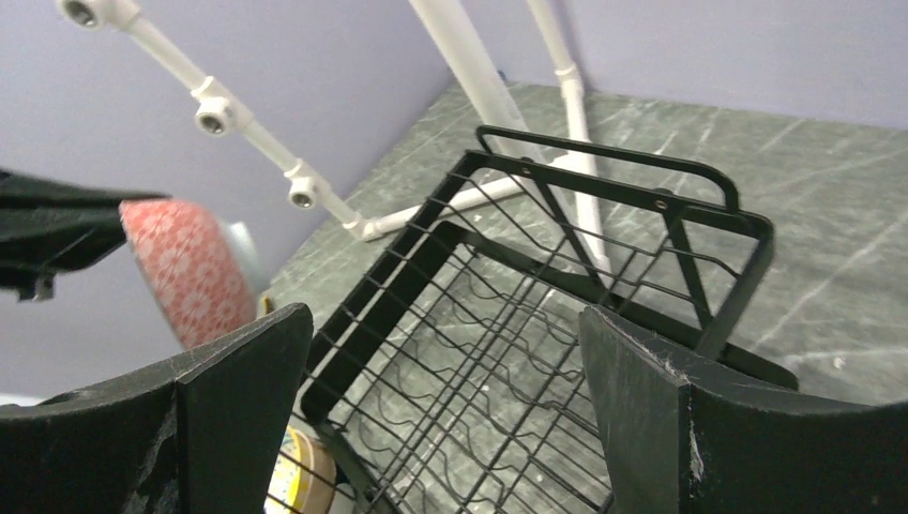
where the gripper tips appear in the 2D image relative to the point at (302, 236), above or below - below
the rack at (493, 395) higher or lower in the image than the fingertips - lower
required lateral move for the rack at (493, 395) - right
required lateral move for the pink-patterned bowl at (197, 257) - left
